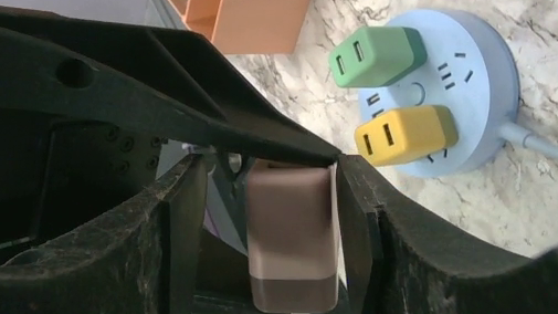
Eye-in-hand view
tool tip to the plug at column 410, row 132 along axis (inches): 3
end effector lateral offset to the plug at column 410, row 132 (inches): right by 3
